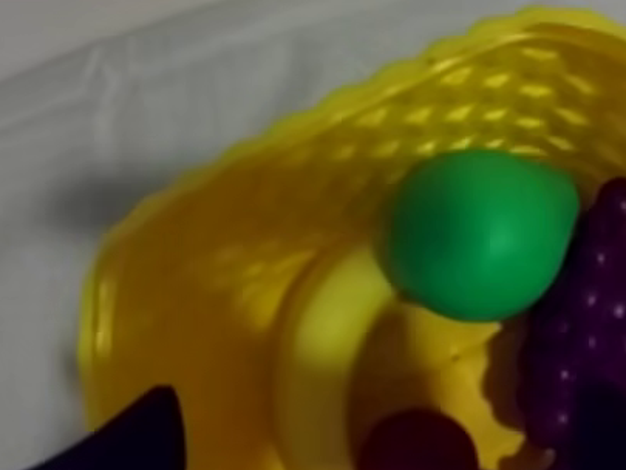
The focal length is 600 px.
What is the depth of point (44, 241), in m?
0.300
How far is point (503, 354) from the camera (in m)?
0.255
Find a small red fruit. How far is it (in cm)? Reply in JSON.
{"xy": [419, 463], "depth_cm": 22.6}
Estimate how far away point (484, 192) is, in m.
0.207
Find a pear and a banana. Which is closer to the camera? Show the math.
Pear: at (479, 234), depth: about 20.6 cm
Banana: at (317, 354), depth: about 24.2 cm
Comparison: 20.6 < 24.2
Answer: pear
